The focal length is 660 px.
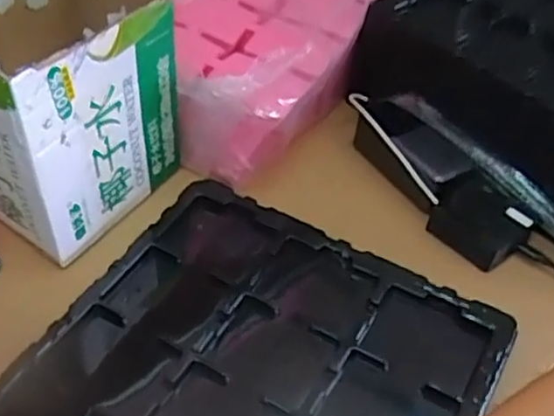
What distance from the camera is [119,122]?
0.594 meters

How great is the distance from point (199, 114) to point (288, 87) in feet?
0.307

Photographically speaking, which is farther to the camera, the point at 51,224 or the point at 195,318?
the point at 195,318

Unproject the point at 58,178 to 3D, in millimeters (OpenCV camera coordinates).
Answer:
(-185, -25, 546)

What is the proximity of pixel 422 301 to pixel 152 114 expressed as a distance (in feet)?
1.014

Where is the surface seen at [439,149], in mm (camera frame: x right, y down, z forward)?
(166, -60, 699)

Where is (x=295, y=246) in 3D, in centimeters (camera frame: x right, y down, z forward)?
(1.8, 3.8, 63.4)

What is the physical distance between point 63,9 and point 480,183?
0.449m

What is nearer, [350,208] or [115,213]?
[115,213]

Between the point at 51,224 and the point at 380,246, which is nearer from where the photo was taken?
the point at 51,224

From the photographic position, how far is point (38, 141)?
1.673ft

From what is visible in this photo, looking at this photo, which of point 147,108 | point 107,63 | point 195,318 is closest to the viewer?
point 107,63

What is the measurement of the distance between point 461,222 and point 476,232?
0.017 meters

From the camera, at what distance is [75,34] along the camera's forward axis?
67.2 cm

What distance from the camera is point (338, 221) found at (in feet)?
2.334

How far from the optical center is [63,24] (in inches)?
25.89

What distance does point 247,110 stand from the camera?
622 mm

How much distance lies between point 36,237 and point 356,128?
1.233 ft

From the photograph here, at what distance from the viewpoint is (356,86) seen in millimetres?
769

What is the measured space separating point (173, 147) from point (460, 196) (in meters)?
0.296

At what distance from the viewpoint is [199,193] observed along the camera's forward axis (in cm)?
67.1

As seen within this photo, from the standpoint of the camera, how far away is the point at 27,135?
50.0cm

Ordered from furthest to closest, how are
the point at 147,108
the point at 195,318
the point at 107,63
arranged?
the point at 195,318 → the point at 147,108 → the point at 107,63
